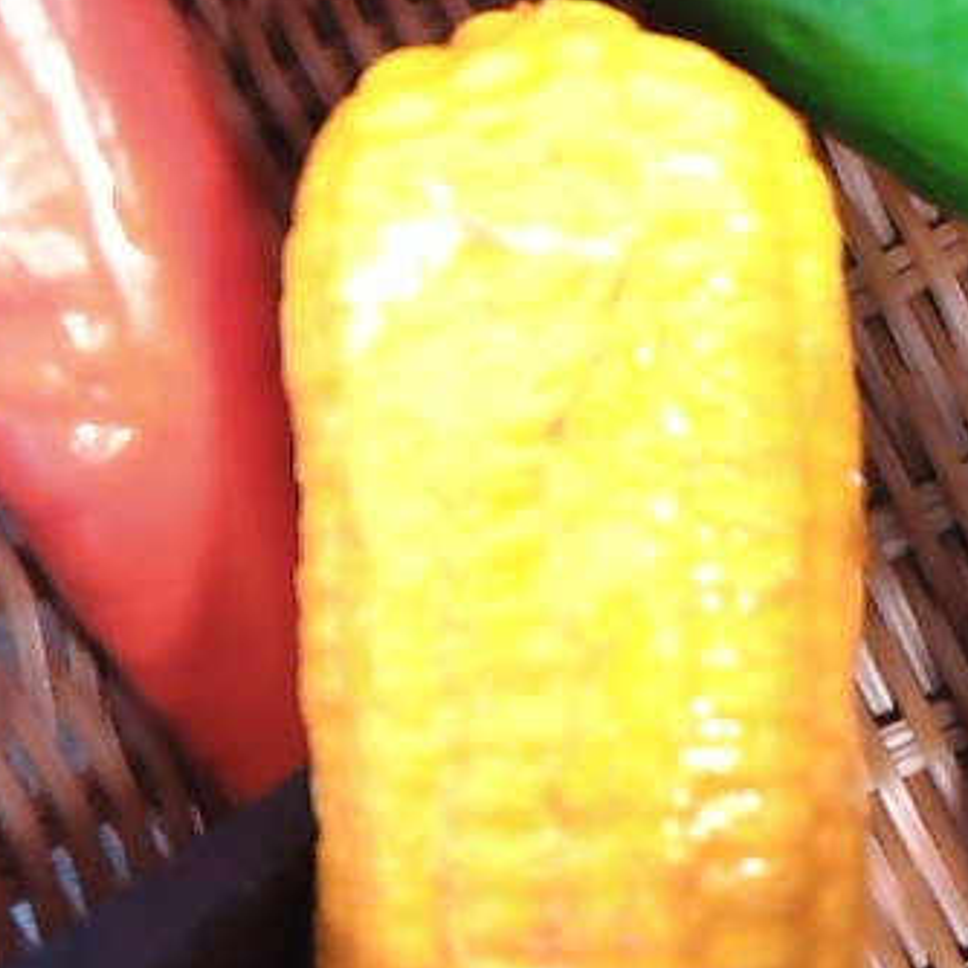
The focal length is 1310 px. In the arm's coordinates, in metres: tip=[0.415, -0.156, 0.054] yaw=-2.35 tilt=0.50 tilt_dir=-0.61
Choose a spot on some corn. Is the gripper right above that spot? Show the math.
Corn: pixel (581, 610)
Going straight down, the gripper lands at: (687, 781)
Offset right in the picture ≈ -0.005 m
Offset up in the picture ≈ 0.015 m
Picture right, in the arm's axes = (cos(yaw), sin(yaw)) = (cos(-2.35), sin(-2.35)) = (-0.703, -0.711)
Picture up, in the arm's axes = (-sin(yaw), cos(yaw)) = (0.711, -0.703)
Move = offset right × picture right + offset up × picture up = -0.005 × (-0.703, -0.711) + 0.015 × (0.711, -0.703) = (0.014, -0.007) m
Target = tip + move = (0.415, -0.156) + (0.014, -0.007) = (0.429, -0.163) m
Length of the move = √(0.014² + (-0.007)²) = 0.016 m
Lined up (within 0.02 m)? 0.016 < 0.02, so yes
